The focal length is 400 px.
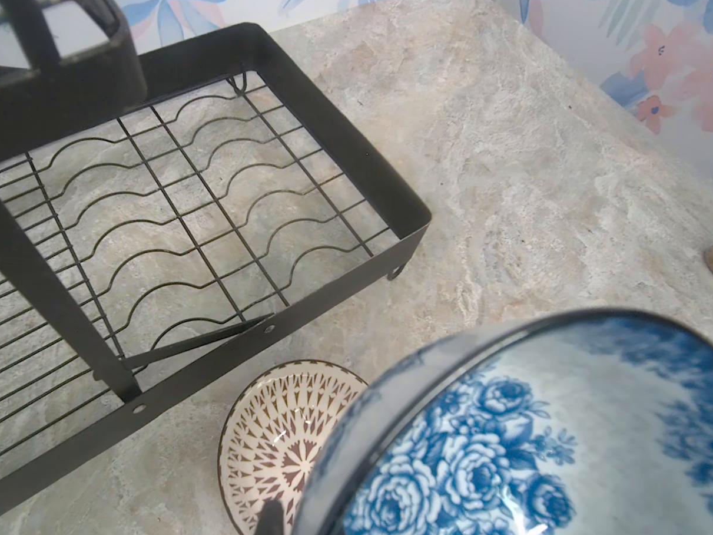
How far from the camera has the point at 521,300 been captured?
398 millimetres

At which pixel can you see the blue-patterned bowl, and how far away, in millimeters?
(566,483), 125 millimeters

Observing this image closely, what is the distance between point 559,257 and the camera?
1.422ft

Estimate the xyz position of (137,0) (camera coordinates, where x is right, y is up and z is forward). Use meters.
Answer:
(-0.236, 0.265, 0.407)

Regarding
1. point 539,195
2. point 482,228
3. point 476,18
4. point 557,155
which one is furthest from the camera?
point 476,18

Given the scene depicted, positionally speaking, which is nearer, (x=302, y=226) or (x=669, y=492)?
(x=669, y=492)

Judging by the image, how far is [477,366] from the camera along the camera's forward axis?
74 mm

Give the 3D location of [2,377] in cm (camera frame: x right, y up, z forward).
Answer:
(-27.1, -7.8, 26.1)

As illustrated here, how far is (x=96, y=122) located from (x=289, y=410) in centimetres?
22.5

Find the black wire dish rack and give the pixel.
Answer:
(205, 369)

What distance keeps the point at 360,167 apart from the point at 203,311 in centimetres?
18.6

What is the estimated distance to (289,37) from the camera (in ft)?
1.734

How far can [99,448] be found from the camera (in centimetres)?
23.1

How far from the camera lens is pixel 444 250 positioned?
0.408 m

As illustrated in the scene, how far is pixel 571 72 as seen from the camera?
0.597 metres

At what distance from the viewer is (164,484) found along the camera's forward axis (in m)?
0.256

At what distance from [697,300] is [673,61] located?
1.008ft

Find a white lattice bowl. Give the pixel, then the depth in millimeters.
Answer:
(277, 440), 273 millimeters

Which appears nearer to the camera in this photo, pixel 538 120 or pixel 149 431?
pixel 149 431

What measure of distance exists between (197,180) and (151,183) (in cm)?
4.3
